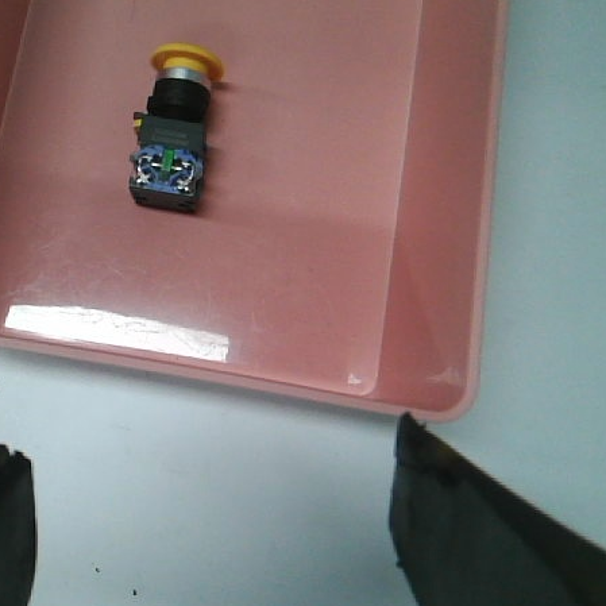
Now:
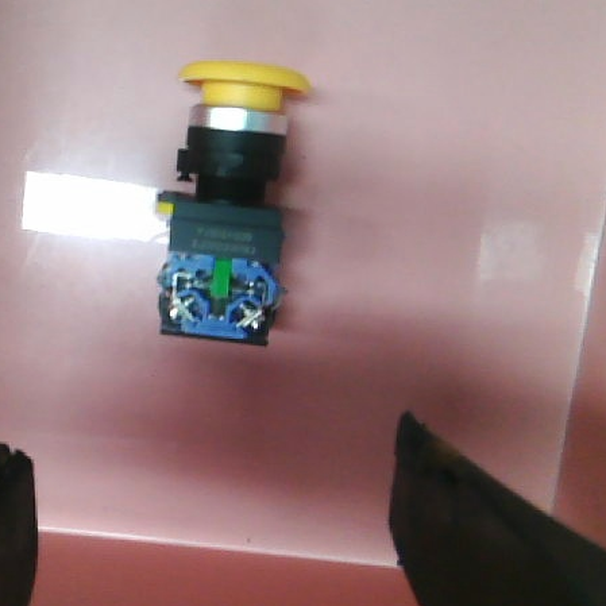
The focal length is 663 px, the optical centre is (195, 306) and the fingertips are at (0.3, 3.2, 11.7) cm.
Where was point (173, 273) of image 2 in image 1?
[139, 155]
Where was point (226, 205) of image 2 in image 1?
[174, 119]
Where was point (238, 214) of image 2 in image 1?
[180, 124]
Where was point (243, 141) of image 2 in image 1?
[186, 85]
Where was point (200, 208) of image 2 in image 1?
[158, 120]
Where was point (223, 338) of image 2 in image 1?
[166, 194]
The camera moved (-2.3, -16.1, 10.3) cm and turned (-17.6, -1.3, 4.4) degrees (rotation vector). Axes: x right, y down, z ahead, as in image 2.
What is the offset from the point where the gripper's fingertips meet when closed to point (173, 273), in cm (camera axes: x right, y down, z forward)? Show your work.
Same point in image 1: (139, 155)
Lens distortion: small
With the camera's turn undone = (139, 155) rotated by (17.6, 1.3, -4.4) degrees = (127, -78)
Disparity in y = -78 - 273 = -351 px
Pixels from centre = -78 - 306 = -384 px
Depth = (focal length * move down - pixels from centre * move ahead) / disparity = (663 * (-16.1) - (-384) * 10.3) / (-351) = (-10674.3 - (-3955.2)) / (-351) = -6719.1 / (-351) = 19.1 cm
Right of the camera = (x - centre x) * depth / focal length = (173 - 195) * 19.1 / 663 = -0.6 cm
Down from the camera = (y - centre y) * depth / focal length = (273 - 306) * 19.1 / 663 = -1.0 cm
Offset = (right, down, depth) - fingertips = (-0.6, -1.0, 19.1) - (0.3, 3.2, 11.7) = (-0.9, -4.2, 7.4) cm
Would closing now pinch that exact spot? no
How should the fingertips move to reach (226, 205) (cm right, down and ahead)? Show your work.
Same point in image 1: (174, 119)
Lens distortion: small
With the camera's turn undone = (174, 119) rotated by (17.6, 1.3, -4.4) degrees = (162, -128)
Disparity in y = -128 - 205 = -333 px
Pixels from centre = -128 - 306 = -434 px
Depth = (focal length * move down - pixels from centre * move ahead) / disparity = (663 * (-16.1) - (-434) * 10.3) / (-333) = (-10674.3 - (-4470.2)) / (-333) = -6204.1 / (-333) = 18.6 cm
Right of the camera = (x - centre x) * depth / focal length = (226 - 195) * 18.6 / 663 = 0.9 cm
Down from the camera = (y - centre y) * depth / focal length = (205 - 306) * 18.6 / 663 = -2.8 cm
Offset = (right, down, depth) - fingertips = (0.9, -2.8, 18.6) - (0.3, 3.2, 11.7) = (0.6, -6.0, 6.9) cm
Would closing now pinch that exact spot? no
